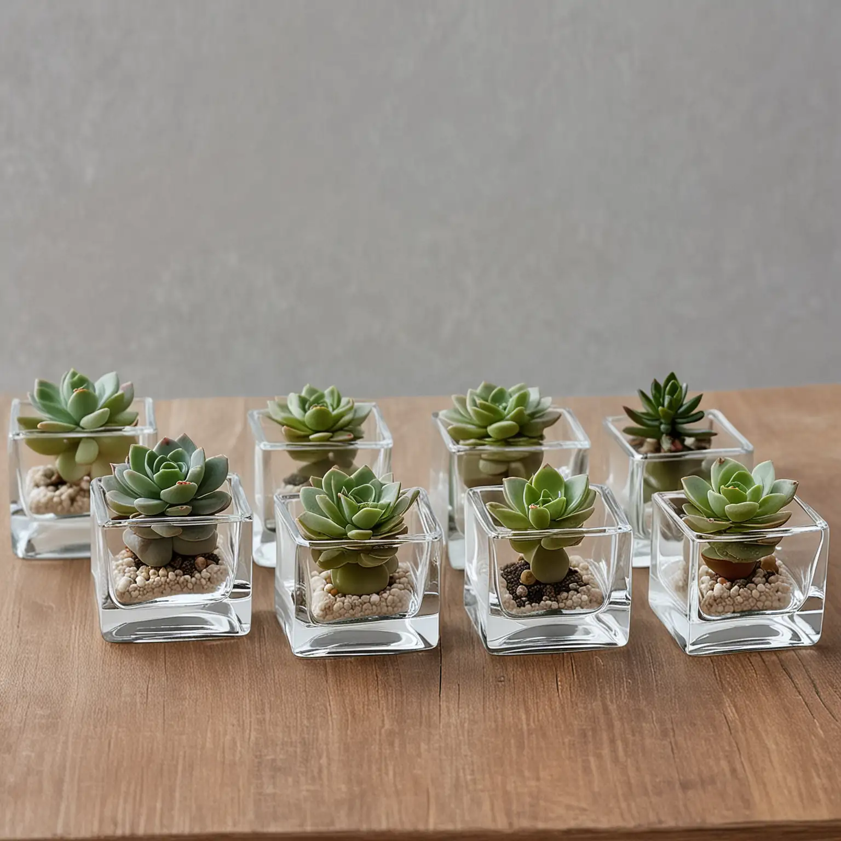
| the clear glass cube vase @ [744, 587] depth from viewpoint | 90 centimeters |
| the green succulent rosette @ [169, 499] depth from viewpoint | 89 centimeters |
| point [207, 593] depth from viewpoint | 91 centimeters |
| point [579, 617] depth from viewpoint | 90 centimeters |
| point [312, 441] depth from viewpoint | 100 centimeters |
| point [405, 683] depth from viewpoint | 88 centimeters |
